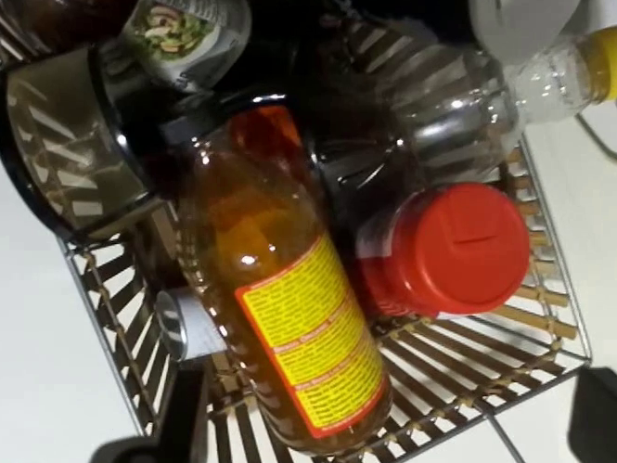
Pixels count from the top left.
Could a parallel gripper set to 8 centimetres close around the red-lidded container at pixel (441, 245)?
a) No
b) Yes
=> b
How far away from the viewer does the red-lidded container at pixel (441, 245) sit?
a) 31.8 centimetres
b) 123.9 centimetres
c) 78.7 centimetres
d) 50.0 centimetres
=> a
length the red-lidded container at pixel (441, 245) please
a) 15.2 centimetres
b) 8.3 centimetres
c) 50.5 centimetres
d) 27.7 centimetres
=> b
